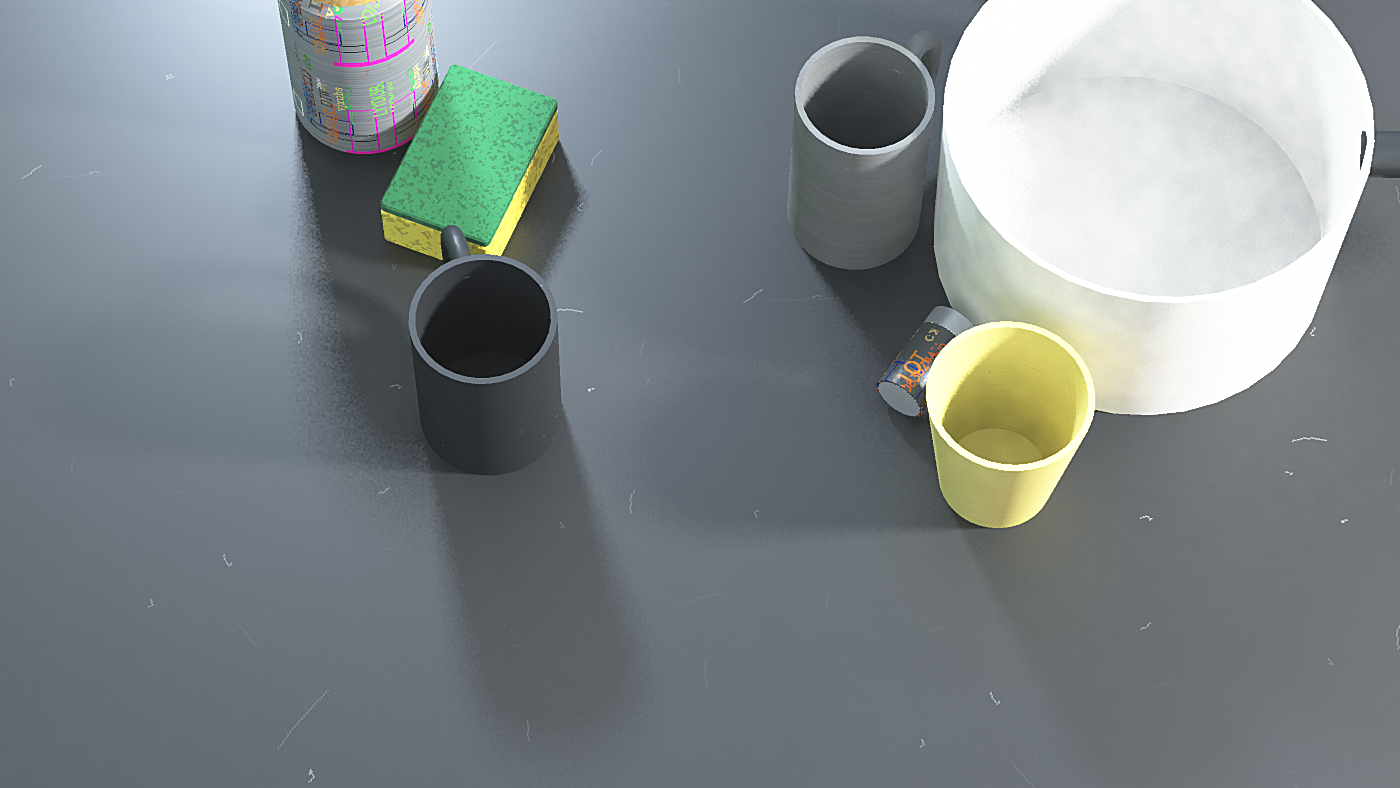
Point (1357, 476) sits 1.72 m from the camera.
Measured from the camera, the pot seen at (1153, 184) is 1.79 m away.
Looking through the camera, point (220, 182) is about 1.79 m away.
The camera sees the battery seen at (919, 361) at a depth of 1.72 m.
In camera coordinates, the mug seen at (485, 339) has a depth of 1.73 m.
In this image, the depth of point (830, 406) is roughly 1.73 m.
